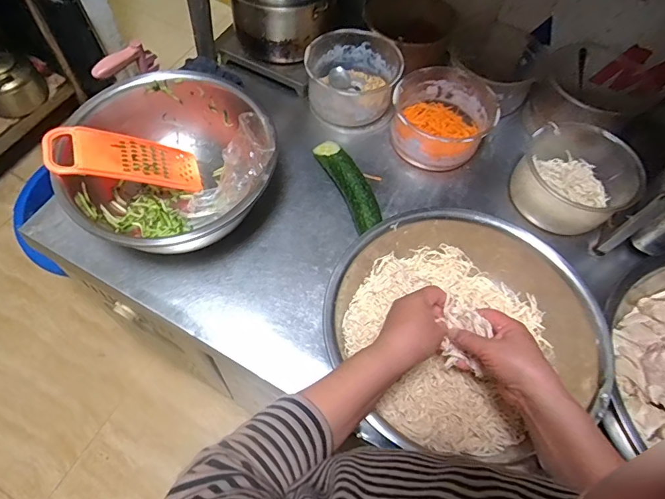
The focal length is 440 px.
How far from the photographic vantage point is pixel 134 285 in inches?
26.44

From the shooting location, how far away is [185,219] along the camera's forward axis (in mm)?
724

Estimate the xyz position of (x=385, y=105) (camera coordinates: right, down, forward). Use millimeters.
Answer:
(98, -270, 846)

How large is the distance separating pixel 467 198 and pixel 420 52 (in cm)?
29.4

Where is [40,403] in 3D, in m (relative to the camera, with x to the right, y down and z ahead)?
(-0.900, 0.476, 1.292)

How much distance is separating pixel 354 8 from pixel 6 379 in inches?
57.71

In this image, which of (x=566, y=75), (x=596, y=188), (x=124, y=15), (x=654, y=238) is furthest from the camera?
(x=124, y=15)

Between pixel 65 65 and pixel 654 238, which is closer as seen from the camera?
pixel 654 238

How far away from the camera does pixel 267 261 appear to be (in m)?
0.71

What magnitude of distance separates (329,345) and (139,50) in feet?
2.67

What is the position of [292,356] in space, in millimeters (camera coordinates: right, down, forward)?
(-67, 174, 718)

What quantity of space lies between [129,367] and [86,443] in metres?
0.24

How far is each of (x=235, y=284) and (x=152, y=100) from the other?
37.6cm

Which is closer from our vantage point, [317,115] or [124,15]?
[317,115]

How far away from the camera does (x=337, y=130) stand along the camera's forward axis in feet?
2.80

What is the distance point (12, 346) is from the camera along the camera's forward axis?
1363 millimetres

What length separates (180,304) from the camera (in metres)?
0.66

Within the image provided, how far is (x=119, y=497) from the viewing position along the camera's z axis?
1195 millimetres

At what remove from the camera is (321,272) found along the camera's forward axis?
709mm

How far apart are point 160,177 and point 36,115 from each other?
1.29 metres

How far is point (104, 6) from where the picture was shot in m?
1.53

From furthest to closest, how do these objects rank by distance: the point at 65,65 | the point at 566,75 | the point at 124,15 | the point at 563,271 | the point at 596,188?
the point at 124,15, the point at 65,65, the point at 566,75, the point at 596,188, the point at 563,271

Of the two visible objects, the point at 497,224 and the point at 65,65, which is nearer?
the point at 497,224
